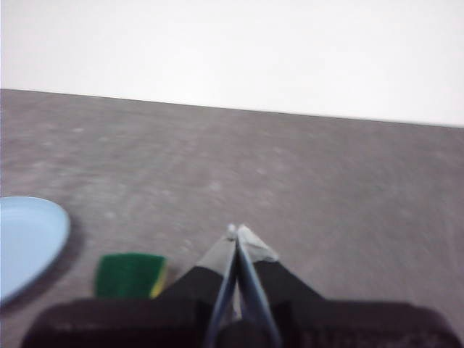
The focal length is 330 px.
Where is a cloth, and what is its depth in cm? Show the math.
Pixel: (131, 274)
Endpoints: (95, 275), (166, 275)
Span in pixels = 166 - 95 = 71 px
Physical span ≈ 6.9 cm
Depth = focal length * physical span / span in pixels = 330 * 6.9 / 71 = 32.1 cm
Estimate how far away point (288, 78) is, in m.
0.736
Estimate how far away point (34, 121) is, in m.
0.731
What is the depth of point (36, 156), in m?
0.594
